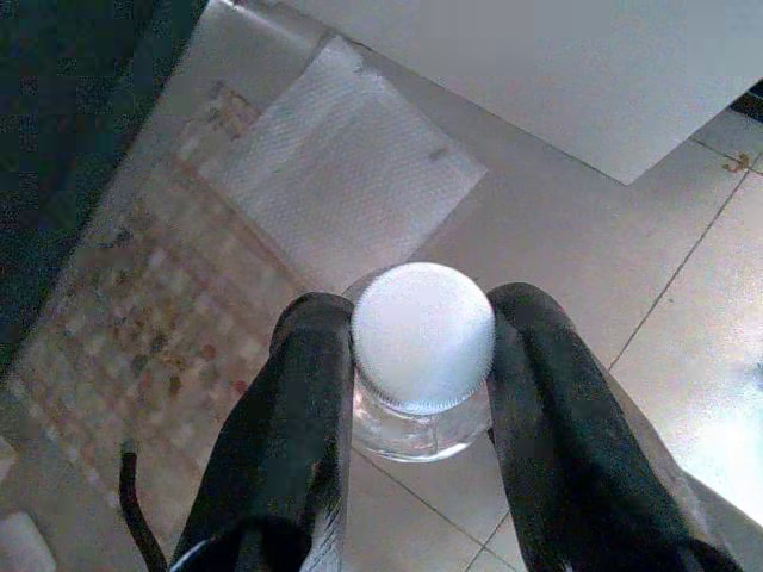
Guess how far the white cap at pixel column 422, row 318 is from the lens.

Close to 8.6 centimeters.

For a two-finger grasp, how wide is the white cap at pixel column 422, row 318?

It's about 2.5 centimeters across.

